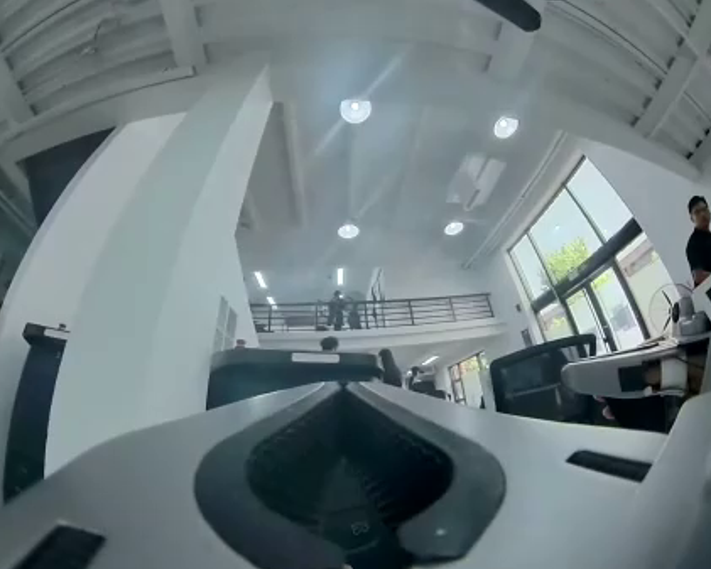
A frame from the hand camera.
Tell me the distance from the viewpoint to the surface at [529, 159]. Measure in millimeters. 4994 mm.
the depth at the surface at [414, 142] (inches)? 196.1 in.
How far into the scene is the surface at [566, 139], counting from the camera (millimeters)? 4082 mm.
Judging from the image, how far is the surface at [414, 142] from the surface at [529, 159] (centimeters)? 289.7 cm.
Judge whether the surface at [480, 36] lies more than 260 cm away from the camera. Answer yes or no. No.
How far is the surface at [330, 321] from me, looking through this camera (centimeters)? 689.5 cm.
